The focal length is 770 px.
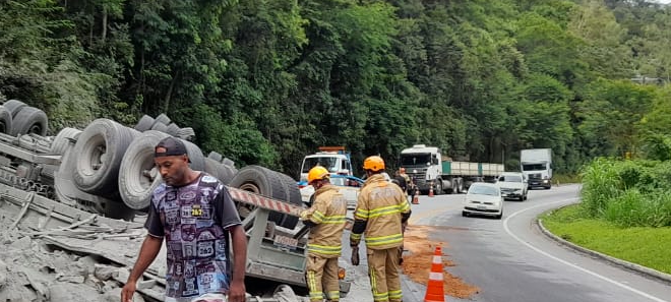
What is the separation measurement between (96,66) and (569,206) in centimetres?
2311

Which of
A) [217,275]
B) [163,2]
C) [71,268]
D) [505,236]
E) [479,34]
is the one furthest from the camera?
[479,34]

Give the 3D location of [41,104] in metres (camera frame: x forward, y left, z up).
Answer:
(19.40, 7.56, 1.20)

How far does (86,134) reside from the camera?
11043 millimetres

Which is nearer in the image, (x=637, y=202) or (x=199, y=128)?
(x=637, y=202)

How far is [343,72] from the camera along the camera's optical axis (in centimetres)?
4757

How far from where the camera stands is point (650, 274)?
48.0 feet

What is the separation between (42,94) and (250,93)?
16.7 meters

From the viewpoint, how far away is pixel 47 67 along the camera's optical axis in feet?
66.6

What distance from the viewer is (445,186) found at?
50310 millimetres

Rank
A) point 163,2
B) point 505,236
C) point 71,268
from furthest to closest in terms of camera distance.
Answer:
point 163,2 > point 505,236 > point 71,268

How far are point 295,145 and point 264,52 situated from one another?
7487 mm

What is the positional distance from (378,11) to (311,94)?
7.64m

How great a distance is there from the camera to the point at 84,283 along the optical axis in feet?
26.2

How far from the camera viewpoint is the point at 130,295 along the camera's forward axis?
4.41 meters

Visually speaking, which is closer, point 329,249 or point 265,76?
point 329,249

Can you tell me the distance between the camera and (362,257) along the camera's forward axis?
579 inches

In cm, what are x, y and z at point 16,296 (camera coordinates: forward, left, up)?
(715, 306, -139)

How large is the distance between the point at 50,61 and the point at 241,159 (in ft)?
47.7

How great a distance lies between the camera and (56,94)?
19.6 meters

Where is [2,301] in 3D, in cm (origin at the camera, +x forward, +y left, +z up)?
(706, 317, -143)

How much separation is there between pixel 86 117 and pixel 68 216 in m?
11.0

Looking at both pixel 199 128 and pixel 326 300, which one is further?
pixel 199 128
